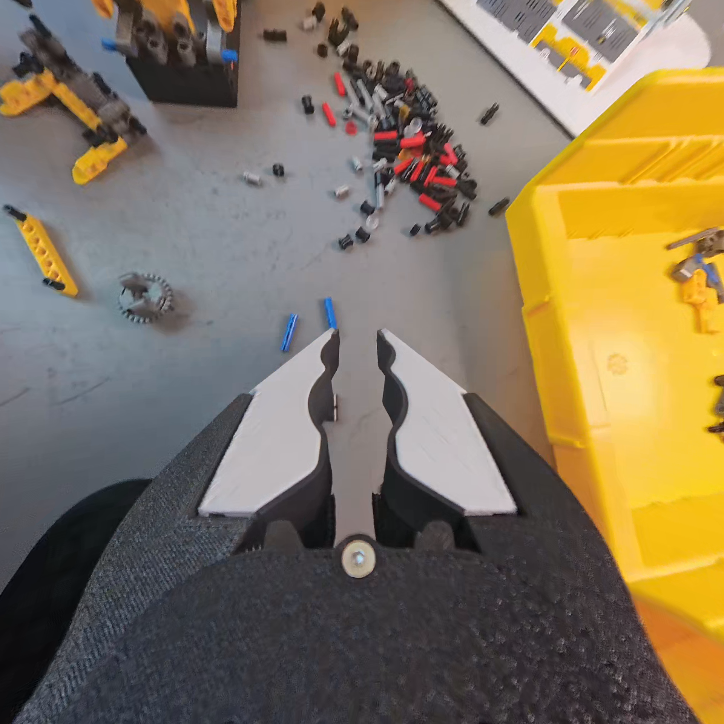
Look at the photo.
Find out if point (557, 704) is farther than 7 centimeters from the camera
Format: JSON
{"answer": false}

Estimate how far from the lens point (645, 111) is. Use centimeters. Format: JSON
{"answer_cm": 12.5}

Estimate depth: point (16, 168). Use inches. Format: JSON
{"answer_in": 7.4}

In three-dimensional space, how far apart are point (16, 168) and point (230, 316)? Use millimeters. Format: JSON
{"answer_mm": 160}

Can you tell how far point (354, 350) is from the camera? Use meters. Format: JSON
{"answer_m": 0.193}

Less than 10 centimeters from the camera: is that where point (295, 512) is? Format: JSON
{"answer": true}

